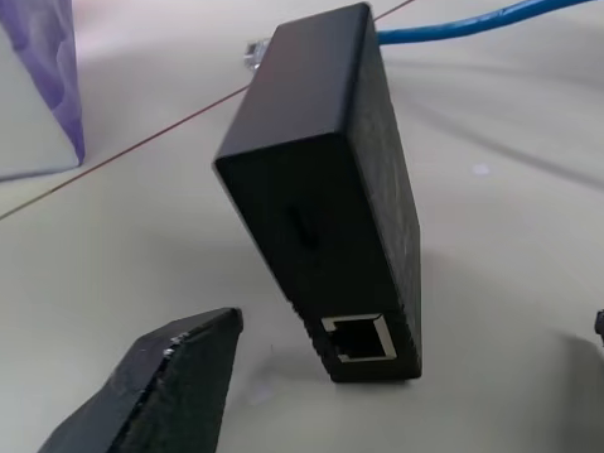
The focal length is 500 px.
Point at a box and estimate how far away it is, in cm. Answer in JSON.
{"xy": [331, 210], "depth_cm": 7.0}
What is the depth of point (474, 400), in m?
0.098
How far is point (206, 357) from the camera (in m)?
0.082
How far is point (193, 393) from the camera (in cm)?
7.6
